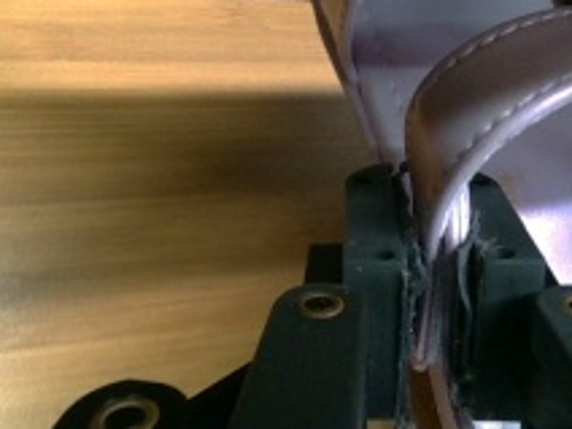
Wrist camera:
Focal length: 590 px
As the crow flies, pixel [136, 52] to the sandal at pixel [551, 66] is 17.0 centimetres.
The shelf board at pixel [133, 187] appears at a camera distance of 17.5 centimetres.
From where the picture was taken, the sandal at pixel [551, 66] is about 6.9 centimetres away.
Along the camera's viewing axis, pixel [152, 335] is 14.8 centimetres out.
